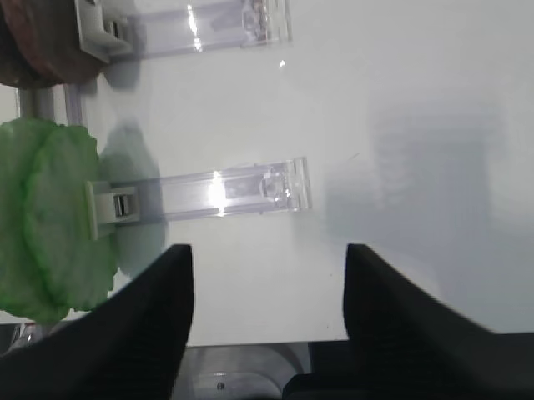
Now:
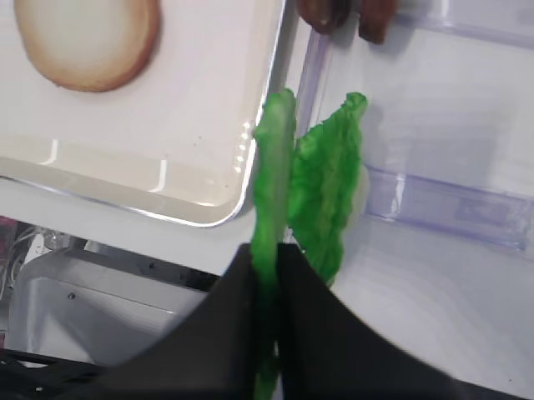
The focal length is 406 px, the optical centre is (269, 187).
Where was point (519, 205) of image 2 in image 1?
[271, 171]
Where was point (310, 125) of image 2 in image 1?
hidden
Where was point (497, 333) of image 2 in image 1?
[298, 285]
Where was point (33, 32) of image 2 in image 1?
out of view
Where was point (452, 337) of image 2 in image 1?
[263, 301]
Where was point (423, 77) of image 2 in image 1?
[159, 95]
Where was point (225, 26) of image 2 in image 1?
out of view
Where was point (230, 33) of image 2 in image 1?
[3, 111]
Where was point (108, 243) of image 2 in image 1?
out of view
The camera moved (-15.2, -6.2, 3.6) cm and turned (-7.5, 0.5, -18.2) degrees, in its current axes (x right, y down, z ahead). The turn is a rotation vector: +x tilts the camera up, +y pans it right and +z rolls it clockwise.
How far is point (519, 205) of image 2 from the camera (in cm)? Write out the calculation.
Match in image 1: (271, 171)
Lens distortion: small
With the camera's turn undone = (271, 171) rotated by (7.5, -0.5, 18.2) degrees = (281, 119)
Disparity in x = 281 − 519 = -238 px
Pixels from centre = 281 − 269 = 12 px
Depth = (focal length × move right − pixels from centre × move ahead) / disparity = (406 × (-15.2) − 12 × 3.6) / (-238) = (-6171.2 − 43.2) / (-238) = -6214.4 / (-238) = 26.1 cm
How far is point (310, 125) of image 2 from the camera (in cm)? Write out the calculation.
Match in image 1: hidden, so can't triangulate
Estimated depth ≈ 27.4 cm
